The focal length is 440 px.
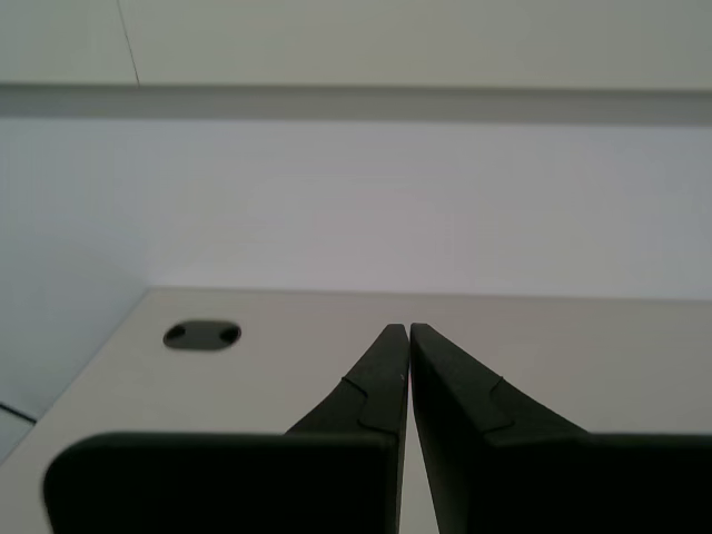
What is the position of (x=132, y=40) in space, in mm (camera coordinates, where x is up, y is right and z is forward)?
(228, -229, 426)

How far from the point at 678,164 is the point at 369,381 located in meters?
0.578

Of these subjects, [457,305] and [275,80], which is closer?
[275,80]

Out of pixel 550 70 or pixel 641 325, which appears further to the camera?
pixel 641 325

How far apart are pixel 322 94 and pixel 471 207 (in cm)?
22.1

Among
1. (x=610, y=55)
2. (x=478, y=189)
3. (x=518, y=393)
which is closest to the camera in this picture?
(x=518, y=393)

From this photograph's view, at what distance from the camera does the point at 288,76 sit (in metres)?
0.437

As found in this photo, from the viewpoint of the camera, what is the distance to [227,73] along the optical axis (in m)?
0.437

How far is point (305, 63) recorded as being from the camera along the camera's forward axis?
1.406ft

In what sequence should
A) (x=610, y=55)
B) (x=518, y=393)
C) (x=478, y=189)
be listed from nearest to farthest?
(x=518, y=393), (x=610, y=55), (x=478, y=189)

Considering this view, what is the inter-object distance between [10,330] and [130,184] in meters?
0.346

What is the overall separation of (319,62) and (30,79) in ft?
1.006

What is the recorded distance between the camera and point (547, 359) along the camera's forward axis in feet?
1.666

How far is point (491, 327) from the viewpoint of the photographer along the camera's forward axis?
557 millimetres

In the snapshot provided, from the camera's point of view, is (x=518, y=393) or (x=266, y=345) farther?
(x=266, y=345)

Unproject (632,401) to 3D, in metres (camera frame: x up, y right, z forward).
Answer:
(-0.137, 0.282, 0.456)

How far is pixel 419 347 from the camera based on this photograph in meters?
0.090

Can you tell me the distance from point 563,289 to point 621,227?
0.357 ft

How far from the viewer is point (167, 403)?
1.483 feet

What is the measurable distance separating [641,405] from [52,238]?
0.738 metres

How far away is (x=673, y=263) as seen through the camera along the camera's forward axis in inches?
22.53

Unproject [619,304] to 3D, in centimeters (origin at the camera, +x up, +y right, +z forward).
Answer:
(-4.6, 35.0, 59.8)

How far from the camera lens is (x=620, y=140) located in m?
0.485
